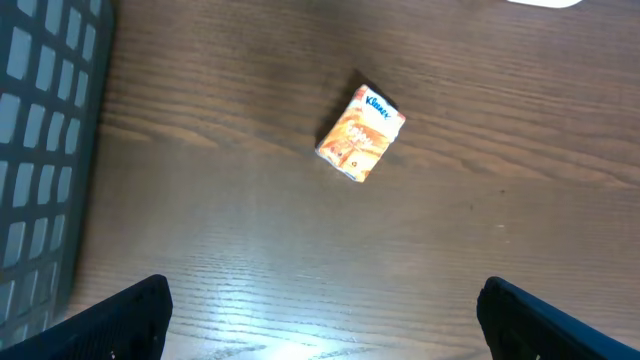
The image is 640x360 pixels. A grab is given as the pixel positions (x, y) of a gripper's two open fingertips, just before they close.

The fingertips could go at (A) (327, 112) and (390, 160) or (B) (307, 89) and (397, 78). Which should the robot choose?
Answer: A

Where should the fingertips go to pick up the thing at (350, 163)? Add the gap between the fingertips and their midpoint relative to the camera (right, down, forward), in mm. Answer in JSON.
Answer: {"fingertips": [[327, 115], [388, 159]], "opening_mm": 73, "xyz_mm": [33, -41, 312]}

